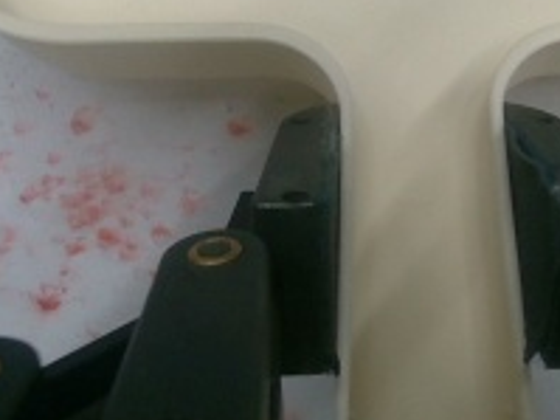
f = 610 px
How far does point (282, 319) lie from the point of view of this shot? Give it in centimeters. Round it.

Seen from the camera, point (282, 319) lies at a depth of 8 cm.

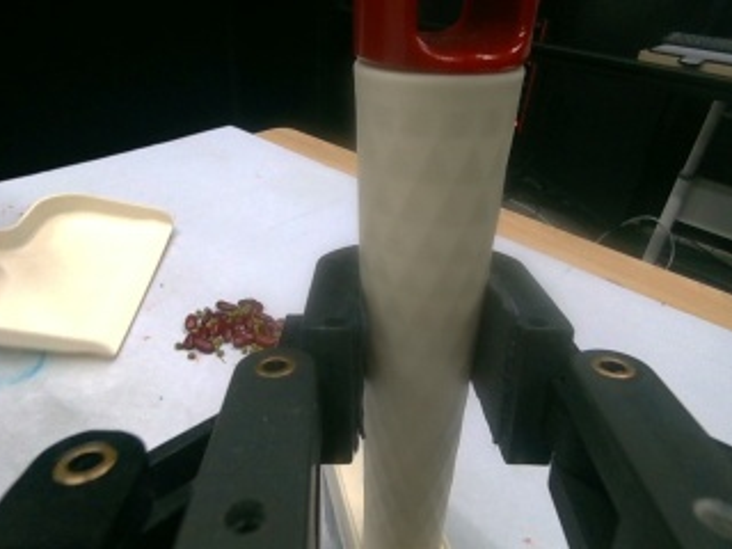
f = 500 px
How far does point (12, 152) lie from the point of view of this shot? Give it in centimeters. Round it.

Seen from the camera, point (12, 152) lies at a depth of 102 cm.

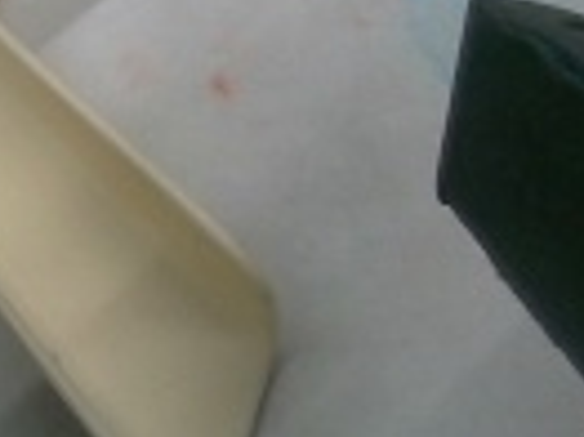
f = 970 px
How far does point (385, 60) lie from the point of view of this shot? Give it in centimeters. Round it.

Seen from the camera, point (385, 60) lies at a depth of 15 cm.

